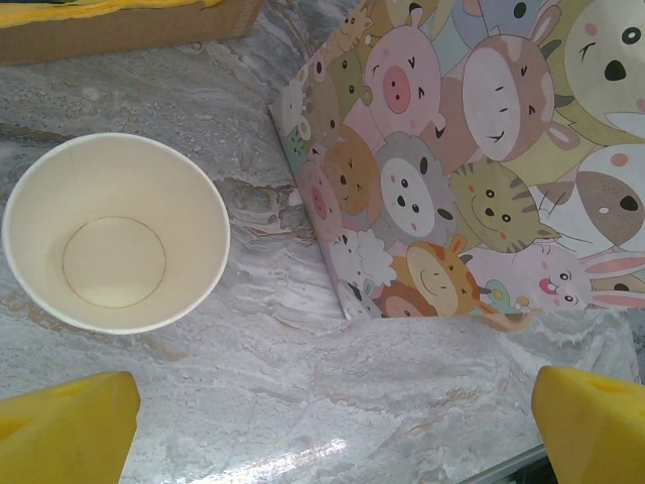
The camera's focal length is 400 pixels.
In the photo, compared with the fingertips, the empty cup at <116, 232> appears higher.
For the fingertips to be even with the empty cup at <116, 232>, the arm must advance 17cm.
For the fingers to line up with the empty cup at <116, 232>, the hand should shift 14cm left.
